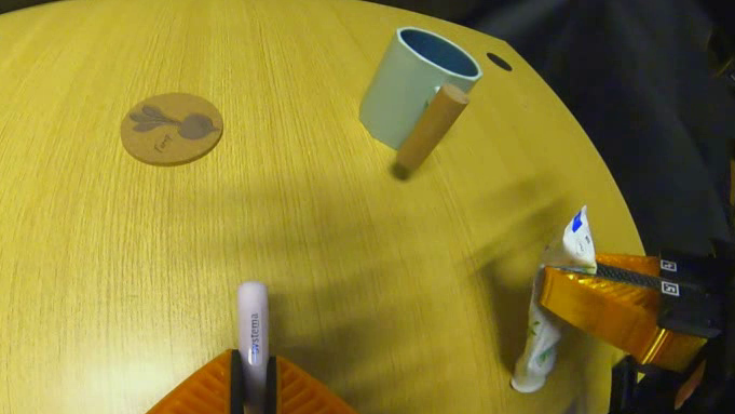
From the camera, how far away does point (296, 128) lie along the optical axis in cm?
25.8

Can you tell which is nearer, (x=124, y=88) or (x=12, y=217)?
(x=12, y=217)

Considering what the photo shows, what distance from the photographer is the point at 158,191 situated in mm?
188

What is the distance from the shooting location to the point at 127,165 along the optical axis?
0.188 meters

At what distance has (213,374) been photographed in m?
0.110

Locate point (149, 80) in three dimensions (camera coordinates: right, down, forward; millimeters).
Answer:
(-175, -128, 233)

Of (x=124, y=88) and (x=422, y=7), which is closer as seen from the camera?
(x=124, y=88)

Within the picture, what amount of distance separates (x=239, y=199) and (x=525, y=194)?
0.911ft

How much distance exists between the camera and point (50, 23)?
229 millimetres

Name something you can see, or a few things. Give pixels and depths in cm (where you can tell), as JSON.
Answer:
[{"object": "white toothbrush", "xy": [252, 324], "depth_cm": 13.2}, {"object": "cup", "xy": [413, 90]}, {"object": "round cork coaster", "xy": [171, 129]}, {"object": "yellow wooden table", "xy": [21, 261], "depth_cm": 12.6}]

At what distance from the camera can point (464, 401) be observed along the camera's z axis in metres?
0.198

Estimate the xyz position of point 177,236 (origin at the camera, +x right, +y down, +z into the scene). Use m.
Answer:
(-0.110, 0.019, 0.179)

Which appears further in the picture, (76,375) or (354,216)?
(354,216)

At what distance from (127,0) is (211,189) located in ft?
1.205

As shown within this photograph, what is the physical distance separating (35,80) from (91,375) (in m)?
0.302

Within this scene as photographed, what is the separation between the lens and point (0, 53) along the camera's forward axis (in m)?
0.182

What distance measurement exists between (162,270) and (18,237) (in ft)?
0.348

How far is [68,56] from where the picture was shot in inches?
8.45
